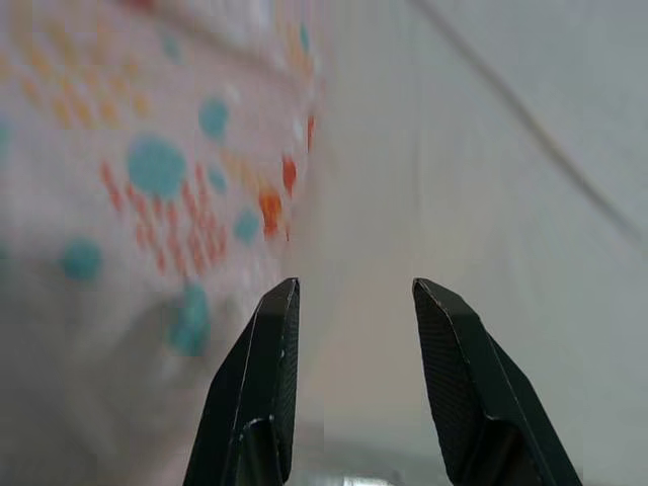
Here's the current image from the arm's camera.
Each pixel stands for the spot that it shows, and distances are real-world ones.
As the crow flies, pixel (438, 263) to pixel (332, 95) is 207 millimeters.
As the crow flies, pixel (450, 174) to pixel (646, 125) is 284 millimeters.
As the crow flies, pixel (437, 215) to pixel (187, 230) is 252 millimeters.
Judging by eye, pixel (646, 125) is 492 millimeters from the camera.
